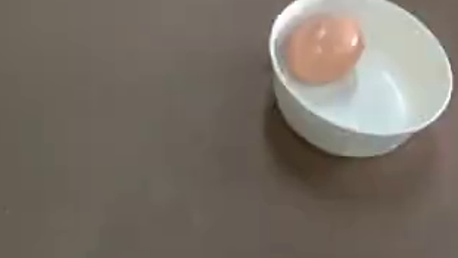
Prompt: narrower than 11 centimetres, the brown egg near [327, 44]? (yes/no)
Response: Yes

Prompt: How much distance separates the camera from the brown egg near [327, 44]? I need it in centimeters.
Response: 37.4

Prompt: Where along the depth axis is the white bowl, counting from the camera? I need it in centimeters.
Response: 39.9

